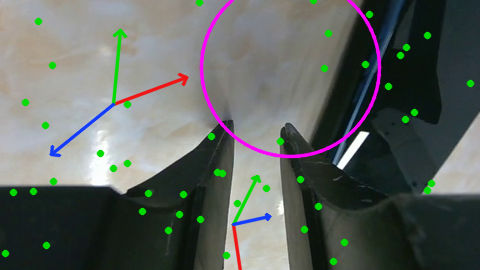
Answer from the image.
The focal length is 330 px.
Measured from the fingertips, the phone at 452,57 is 9 centimetres away.
